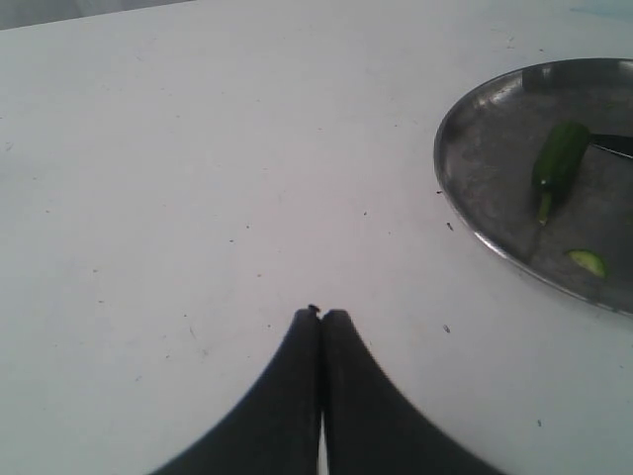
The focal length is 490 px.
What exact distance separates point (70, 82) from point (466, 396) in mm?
481

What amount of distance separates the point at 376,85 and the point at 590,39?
0.215m

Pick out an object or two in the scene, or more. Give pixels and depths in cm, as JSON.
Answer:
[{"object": "slice", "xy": [587, 261], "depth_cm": 27.1}, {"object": "vegetable", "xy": [557, 163], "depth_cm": 31.1}, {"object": "plate", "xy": [465, 213], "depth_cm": 30.2}]

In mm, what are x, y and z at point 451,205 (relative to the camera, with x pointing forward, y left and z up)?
(303, -85, 6)

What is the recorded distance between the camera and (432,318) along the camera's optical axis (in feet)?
0.846

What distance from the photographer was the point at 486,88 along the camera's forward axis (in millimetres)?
394

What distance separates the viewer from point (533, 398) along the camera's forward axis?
0.222 meters

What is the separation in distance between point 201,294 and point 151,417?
7.2 cm

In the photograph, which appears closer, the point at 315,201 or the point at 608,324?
the point at 608,324

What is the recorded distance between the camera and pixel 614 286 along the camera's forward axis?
10.16 inches

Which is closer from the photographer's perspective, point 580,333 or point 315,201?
point 580,333

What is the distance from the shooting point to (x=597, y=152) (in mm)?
337

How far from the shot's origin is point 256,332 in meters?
0.262

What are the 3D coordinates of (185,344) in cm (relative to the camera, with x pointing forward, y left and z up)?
(26.1, 6.9, -6.9)

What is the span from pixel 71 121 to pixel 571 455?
0.449m

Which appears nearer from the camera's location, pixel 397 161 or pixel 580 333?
pixel 580 333

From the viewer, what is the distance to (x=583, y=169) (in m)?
0.327

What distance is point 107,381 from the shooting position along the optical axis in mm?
249
